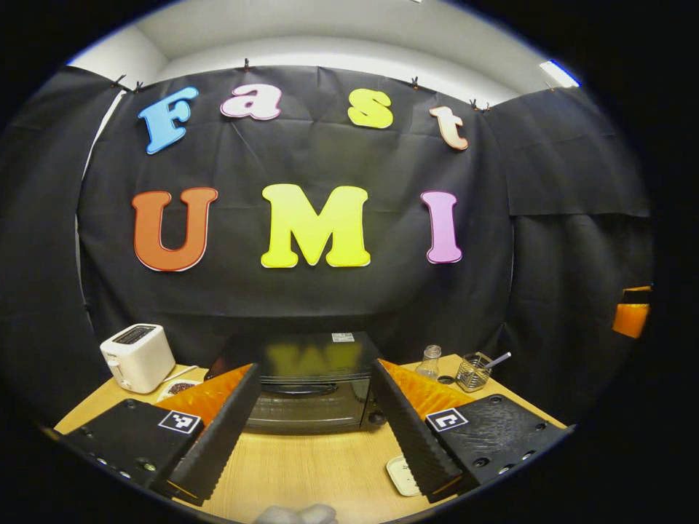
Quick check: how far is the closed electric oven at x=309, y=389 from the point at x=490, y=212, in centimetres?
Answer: Roughly 96.7 cm in a straight line.
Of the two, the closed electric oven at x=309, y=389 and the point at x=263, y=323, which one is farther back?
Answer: The farther one is the point at x=263, y=323.
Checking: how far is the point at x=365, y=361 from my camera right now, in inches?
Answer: Roughly 14.5 in from the viewpoint.
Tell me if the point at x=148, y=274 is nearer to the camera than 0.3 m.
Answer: no
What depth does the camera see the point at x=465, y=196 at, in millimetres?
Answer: 792 mm from the camera.
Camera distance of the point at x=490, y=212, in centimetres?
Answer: It's 83.8 cm away.
